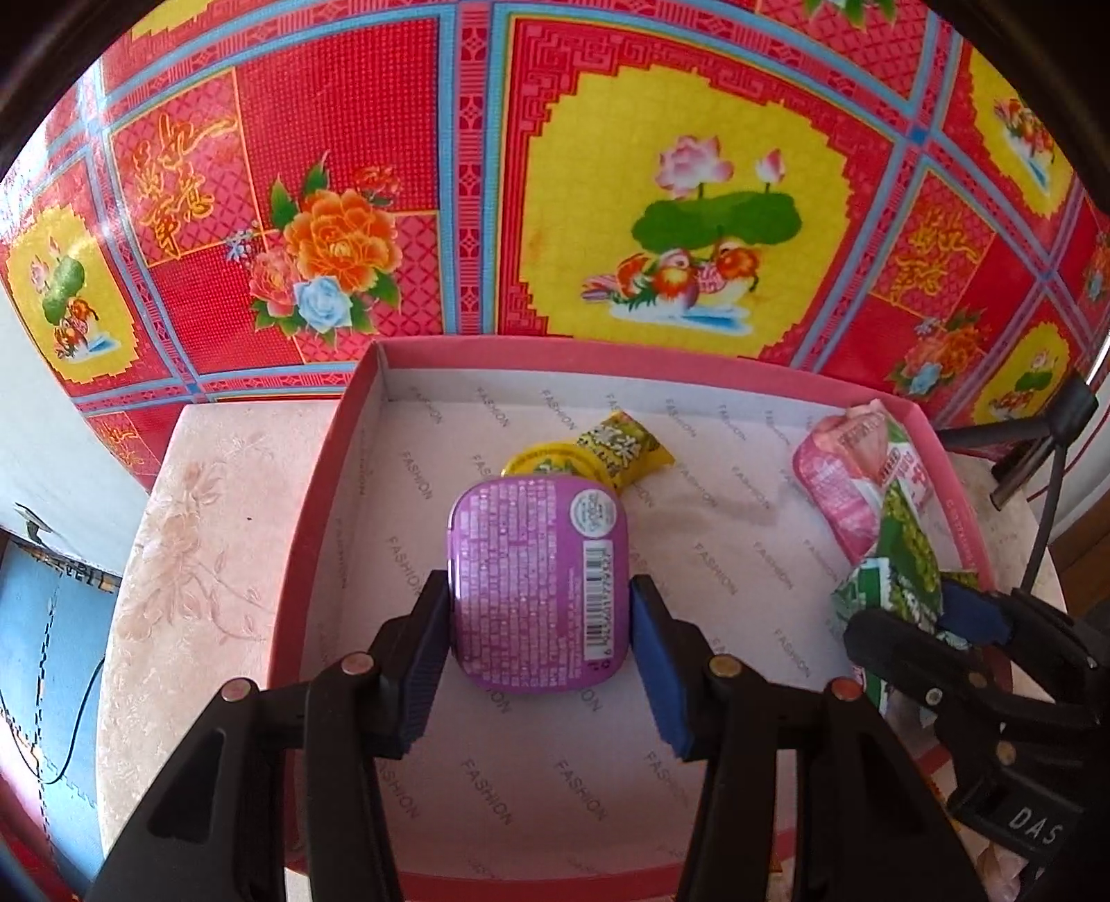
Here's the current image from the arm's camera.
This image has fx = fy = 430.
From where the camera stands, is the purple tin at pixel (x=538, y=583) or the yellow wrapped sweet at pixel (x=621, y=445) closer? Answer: the purple tin
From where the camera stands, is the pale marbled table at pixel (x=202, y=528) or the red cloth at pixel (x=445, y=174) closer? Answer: the red cloth
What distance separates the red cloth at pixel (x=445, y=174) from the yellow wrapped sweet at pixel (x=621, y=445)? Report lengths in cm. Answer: 10.5 cm
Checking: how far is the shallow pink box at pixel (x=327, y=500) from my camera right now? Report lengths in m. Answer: 0.117 m
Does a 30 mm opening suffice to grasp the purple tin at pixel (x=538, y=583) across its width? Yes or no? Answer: no
